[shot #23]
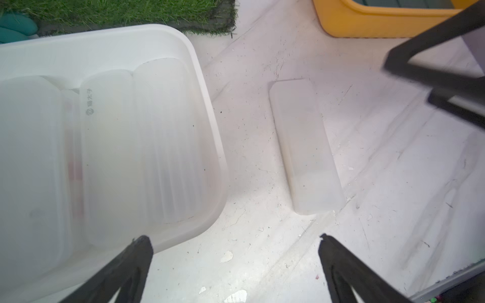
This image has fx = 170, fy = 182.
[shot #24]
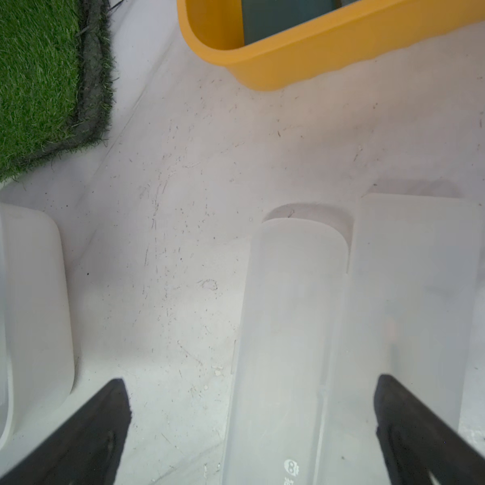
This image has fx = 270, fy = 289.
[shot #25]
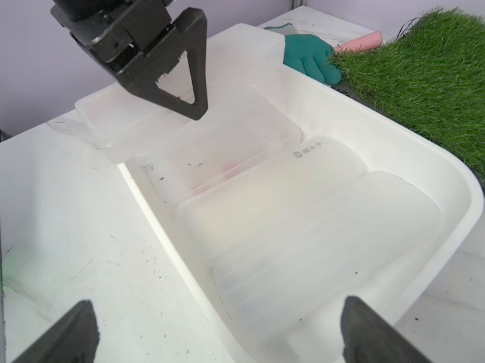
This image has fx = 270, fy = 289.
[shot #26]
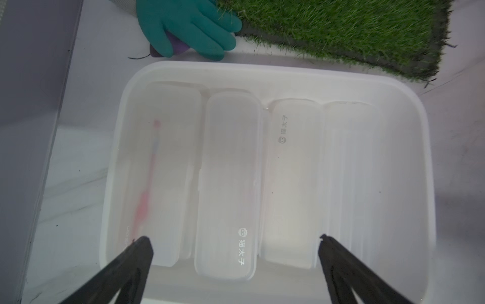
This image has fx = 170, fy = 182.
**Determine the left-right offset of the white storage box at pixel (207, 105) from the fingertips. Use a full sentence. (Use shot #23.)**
To be in line with the white storage box at pixel (207, 105), the fingertips should slide 3.7 cm left.

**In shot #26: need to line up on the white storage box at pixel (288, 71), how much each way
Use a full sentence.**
In the plane perpendicular to the gripper's axis, the tool must move to align with the white storage box at pixel (288, 71) by 5.9 cm right and 7.4 cm up.

